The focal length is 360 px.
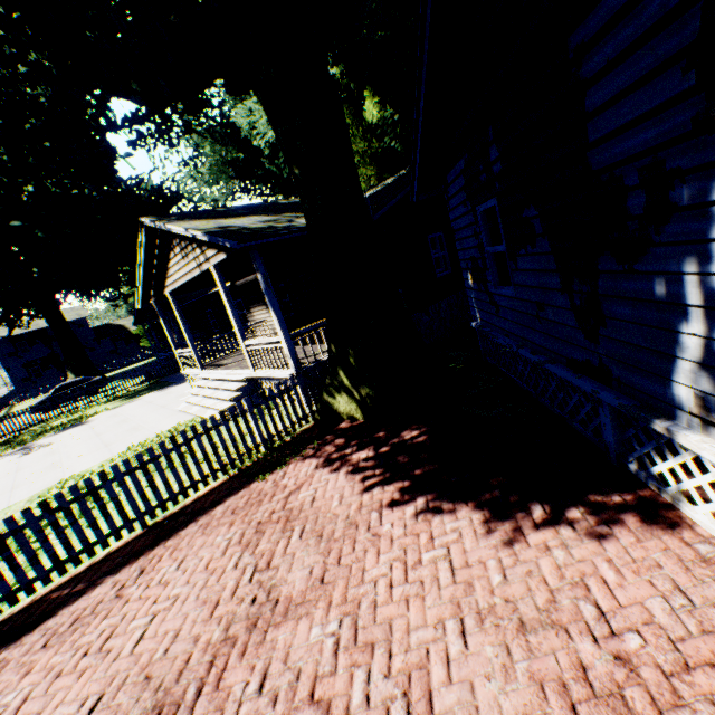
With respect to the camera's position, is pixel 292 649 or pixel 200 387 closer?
pixel 292 649

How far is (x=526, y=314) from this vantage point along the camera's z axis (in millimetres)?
5684

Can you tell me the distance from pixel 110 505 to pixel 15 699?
13.9ft

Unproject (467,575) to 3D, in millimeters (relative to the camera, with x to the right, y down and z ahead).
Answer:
(1086, 2156, 3529)

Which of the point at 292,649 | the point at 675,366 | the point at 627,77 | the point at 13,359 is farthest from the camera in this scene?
the point at 13,359

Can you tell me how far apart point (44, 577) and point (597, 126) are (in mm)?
8852

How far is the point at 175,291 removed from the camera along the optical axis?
580 inches

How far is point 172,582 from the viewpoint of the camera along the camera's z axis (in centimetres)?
471

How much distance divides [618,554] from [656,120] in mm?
3572

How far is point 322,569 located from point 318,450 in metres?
3.03

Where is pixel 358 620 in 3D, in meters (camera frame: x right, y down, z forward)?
(0.01, 2.52, 3.42)

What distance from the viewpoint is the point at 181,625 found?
4000 mm

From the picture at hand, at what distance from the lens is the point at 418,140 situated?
7.21m

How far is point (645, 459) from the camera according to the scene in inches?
154

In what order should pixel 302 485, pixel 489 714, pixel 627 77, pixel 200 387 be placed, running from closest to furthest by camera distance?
pixel 489 714, pixel 627 77, pixel 302 485, pixel 200 387

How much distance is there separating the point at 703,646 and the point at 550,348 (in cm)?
348

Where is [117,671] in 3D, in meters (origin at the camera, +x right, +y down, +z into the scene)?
(-2.46, 3.23, 3.67)

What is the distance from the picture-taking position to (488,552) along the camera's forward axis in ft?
12.2

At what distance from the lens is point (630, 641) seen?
2.63 meters

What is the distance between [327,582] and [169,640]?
70.5 inches

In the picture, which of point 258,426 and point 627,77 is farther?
point 258,426

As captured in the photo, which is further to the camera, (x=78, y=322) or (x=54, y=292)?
(x=78, y=322)

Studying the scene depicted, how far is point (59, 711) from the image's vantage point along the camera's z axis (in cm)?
345
